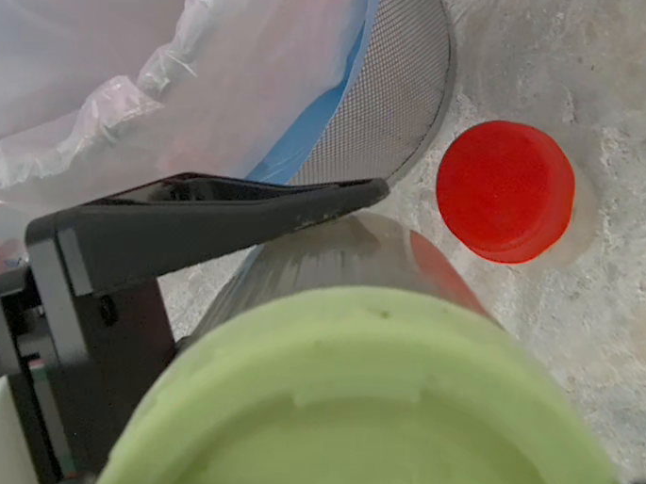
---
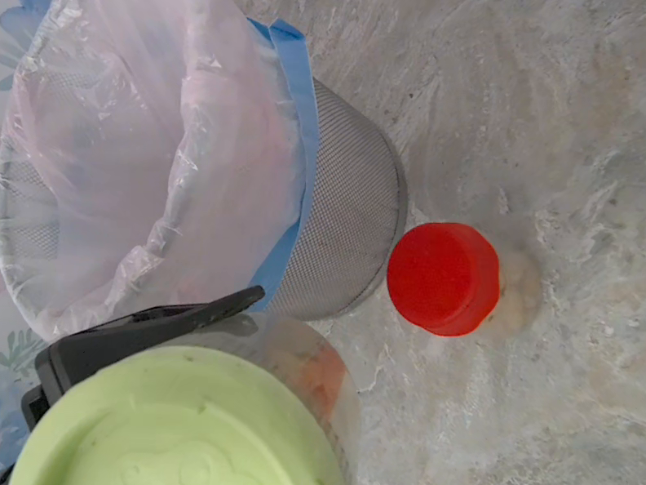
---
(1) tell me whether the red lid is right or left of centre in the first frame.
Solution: right
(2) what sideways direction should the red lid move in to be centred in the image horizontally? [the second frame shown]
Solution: left
